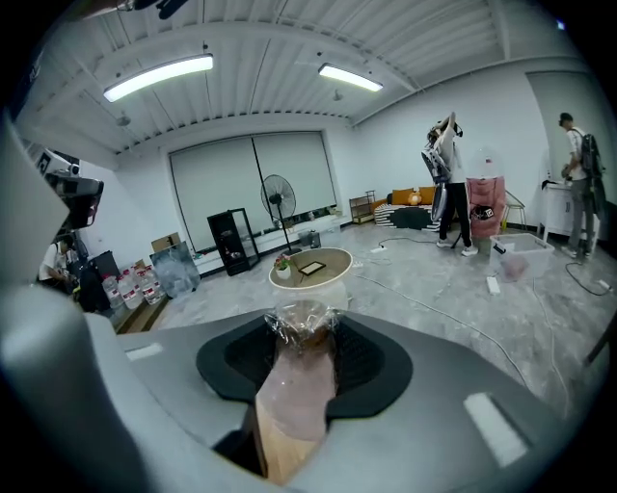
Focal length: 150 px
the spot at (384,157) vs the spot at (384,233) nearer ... spot at (384,233)
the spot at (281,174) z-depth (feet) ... 10.0
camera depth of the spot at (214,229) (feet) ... 7.1
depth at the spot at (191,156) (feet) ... 7.2
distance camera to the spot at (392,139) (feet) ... 8.8
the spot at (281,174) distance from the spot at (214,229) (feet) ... 6.0
